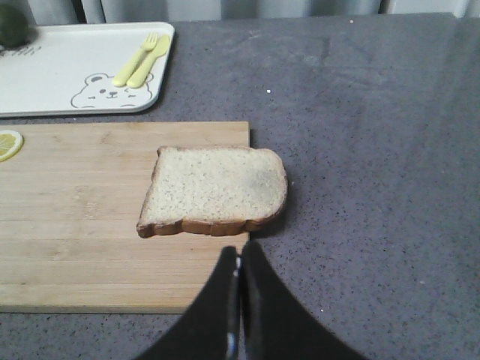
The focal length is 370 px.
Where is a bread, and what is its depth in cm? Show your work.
Location: (208, 190)
Edges: (147, 192), (286, 190)
Size in pixels = sqrt((286 - 147)^2 + (192 - 190)^2) = 139 px
Actual size ≈ 13.6 cm
Depth = focal length * actual size / size in pixels = 370 * 13.6 / 139 = 36.2 cm
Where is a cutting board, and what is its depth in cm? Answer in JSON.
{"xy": [73, 255], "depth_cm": 33.5}
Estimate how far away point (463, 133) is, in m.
0.453
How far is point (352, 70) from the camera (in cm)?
56.3
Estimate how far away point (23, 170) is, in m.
0.412
